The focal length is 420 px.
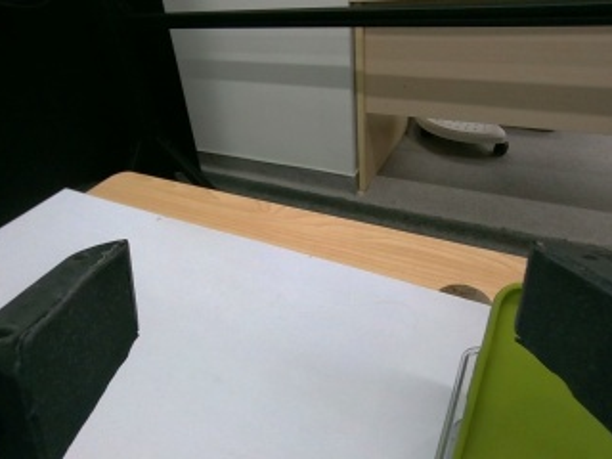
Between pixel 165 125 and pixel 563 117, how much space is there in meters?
1.302

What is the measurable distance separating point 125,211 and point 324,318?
0.319 meters

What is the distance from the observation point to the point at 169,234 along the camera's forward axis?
1.573ft

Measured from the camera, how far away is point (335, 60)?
136.7cm

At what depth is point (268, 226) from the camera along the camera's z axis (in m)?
0.508

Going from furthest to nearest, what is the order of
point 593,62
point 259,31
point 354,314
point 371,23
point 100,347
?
point 259,31 > point 593,62 > point 371,23 > point 354,314 > point 100,347

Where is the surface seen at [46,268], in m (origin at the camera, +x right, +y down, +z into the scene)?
(-0.289, 0.044, 0.448)

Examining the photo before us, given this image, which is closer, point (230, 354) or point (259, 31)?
point (230, 354)

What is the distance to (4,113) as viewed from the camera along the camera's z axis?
1112 mm

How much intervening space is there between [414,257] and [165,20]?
1.160 m

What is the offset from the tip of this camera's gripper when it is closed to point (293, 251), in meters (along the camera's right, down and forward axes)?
(-0.017, 0.016, 0.320)

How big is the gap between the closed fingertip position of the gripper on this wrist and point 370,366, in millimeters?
232

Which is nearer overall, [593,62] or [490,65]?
[593,62]

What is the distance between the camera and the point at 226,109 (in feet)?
5.589

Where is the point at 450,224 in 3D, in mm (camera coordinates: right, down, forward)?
(496, -17, 1454)

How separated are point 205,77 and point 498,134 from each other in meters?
1.208

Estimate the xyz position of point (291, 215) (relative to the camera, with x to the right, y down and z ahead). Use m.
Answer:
(-0.019, -0.018, 0.522)

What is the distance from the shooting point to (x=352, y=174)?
162.7 centimetres

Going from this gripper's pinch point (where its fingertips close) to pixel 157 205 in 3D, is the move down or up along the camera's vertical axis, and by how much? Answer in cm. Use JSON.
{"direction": "up", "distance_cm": 4.0}

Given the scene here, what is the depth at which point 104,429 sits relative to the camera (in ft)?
0.962

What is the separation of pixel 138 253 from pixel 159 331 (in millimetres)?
127

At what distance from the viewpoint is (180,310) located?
38.0cm

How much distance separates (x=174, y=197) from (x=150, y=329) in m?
0.261

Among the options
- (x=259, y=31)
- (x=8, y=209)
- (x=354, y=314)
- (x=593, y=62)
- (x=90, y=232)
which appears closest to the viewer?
(x=354, y=314)

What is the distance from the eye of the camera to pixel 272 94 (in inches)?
61.31

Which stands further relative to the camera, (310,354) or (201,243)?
(201,243)

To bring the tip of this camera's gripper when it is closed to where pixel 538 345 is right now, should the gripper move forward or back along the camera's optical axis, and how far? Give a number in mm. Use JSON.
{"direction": "back", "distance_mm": 23}
